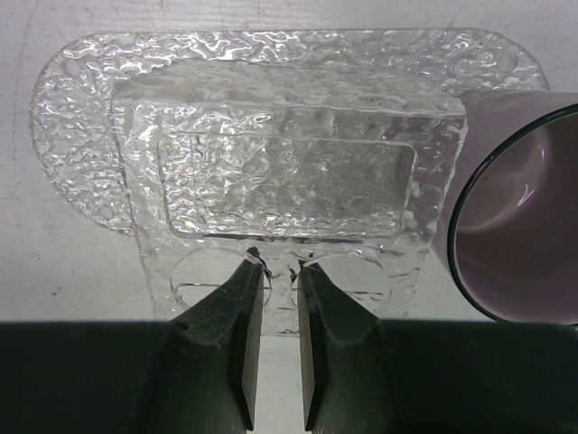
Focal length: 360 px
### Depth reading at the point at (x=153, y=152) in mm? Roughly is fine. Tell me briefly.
The point at (x=153, y=152) appears at a camera distance of 104 mm.

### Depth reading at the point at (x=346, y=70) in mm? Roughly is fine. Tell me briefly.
The point at (x=346, y=70) appears at a camera distance of 187 mm.

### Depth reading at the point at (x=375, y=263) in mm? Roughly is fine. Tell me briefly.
The point at (x=375, y=263) appears at a camera distance of 125 mm.

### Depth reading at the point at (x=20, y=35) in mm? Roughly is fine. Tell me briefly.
The point at (x=20, y=35) appears at a camera distance of 184 mm.

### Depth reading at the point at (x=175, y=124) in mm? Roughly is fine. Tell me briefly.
The point at (x=175, y=124) appears at a camera distance of 100 mm.

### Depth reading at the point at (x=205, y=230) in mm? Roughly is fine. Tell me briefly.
The point at (x=205, y=230) appears at a camera distance of 119 mm.

